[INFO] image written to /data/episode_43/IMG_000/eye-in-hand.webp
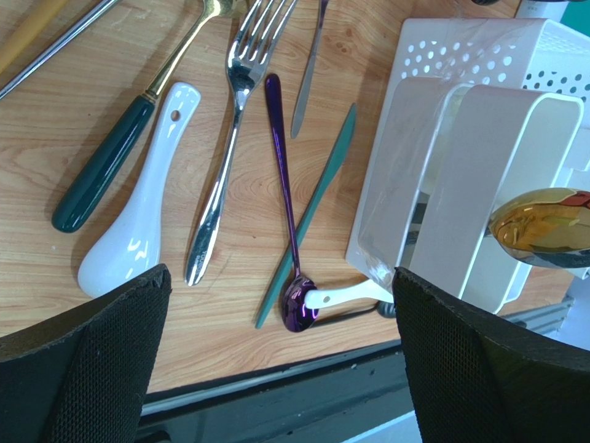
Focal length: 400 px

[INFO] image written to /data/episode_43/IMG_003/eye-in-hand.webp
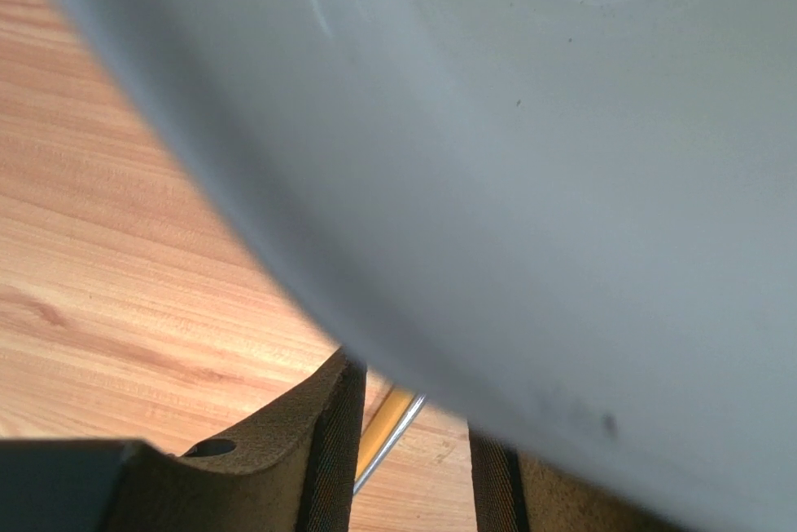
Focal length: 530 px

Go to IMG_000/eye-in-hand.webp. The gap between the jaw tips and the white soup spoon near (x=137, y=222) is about 11.4 cm.
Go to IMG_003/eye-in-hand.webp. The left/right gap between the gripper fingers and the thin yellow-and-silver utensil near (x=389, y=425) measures 1.0 cm left.
